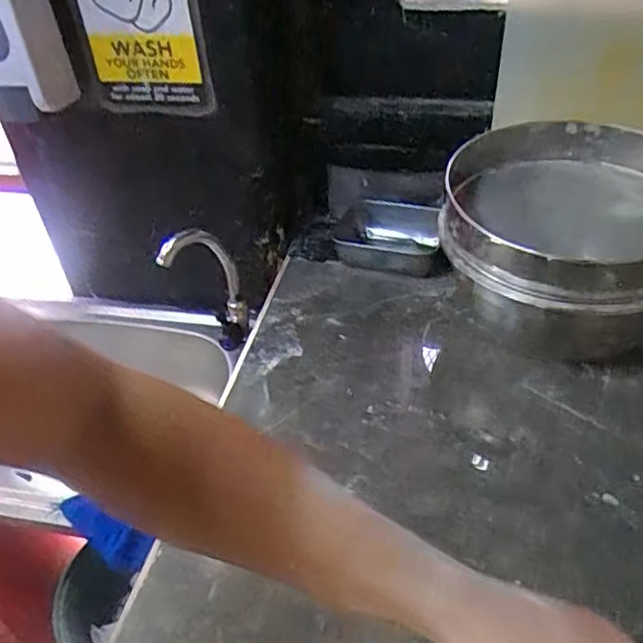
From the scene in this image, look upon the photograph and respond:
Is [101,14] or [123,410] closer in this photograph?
[123,410]

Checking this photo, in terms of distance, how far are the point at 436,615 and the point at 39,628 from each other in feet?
3.404

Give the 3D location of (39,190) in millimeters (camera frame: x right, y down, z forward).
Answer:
(-327, -151, 735)

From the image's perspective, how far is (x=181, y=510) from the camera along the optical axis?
1.265 feet

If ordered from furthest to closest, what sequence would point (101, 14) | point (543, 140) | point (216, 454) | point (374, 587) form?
point (543, 140), point (101, 14), point (216, 454), point (374, 587)

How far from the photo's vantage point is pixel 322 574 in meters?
0.363

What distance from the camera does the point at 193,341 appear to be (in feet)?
2.833

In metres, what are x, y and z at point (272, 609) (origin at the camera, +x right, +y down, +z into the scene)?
(-0.037, 0.218, 0.480)

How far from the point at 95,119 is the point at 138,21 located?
133 mm

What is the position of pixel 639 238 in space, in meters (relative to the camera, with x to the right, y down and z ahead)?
(0.358, -0.093, 0.714)

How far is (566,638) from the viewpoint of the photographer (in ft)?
1.076

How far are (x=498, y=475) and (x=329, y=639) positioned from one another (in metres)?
0.198

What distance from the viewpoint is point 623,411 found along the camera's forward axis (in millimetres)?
643

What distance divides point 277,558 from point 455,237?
0.360 meters

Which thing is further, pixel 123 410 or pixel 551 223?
pixel 551 223

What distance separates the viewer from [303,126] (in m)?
0.833

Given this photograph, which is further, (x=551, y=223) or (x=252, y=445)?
(x=551, y=223)

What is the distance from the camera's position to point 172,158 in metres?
0.738

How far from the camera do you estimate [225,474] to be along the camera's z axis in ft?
1.258

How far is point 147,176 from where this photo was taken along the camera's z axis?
752 mm

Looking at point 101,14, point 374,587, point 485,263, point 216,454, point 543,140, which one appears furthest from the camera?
point 543,140

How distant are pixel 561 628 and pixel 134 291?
0.660 metres

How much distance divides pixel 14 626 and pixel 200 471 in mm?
910
